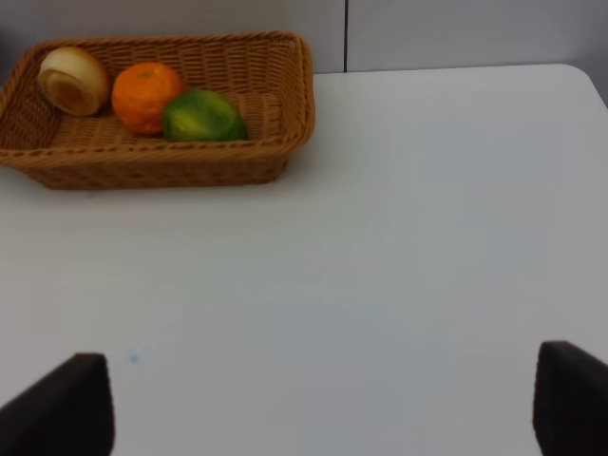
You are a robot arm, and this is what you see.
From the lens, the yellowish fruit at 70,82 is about 0.560 m away.
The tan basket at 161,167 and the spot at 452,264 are 0.264 m apart.
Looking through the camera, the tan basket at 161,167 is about 0.507 m away.
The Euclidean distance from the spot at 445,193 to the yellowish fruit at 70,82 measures 0.373 m.
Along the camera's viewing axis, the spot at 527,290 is 0.453 m out.
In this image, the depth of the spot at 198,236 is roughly 0.505 m.
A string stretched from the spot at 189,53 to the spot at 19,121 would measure 0.179 m.
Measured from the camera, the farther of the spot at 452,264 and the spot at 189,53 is the spot at 189,53.
